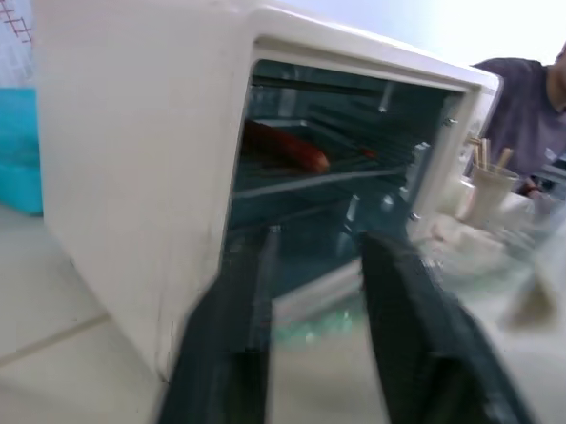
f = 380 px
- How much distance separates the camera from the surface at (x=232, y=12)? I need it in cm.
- Looks like 13.2 centimeters.
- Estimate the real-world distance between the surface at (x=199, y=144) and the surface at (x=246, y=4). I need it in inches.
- The distance is about 2.1 inches.
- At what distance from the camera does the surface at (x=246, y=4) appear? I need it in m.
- It's about 0.132 meters away.
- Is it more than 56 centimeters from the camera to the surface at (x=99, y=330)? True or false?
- false
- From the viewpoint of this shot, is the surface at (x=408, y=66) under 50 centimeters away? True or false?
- true
